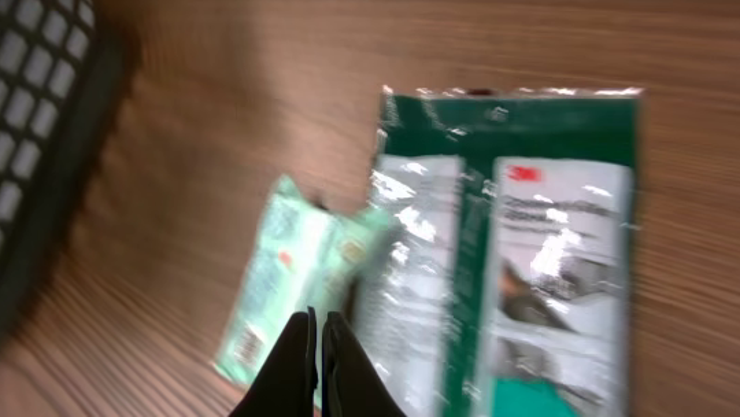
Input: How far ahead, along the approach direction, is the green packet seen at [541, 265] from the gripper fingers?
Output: around 4.5 inches
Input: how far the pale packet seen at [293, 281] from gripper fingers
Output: around 6.1 inches
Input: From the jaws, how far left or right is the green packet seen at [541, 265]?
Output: 4.5 inches right
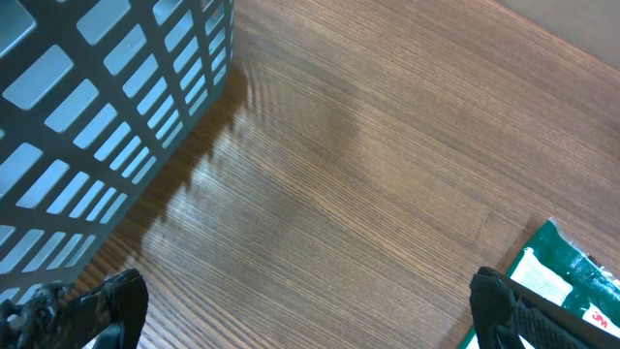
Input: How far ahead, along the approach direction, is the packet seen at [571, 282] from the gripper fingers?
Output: around 6.4 inches
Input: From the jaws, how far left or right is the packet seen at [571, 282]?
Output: 10.2 inches right
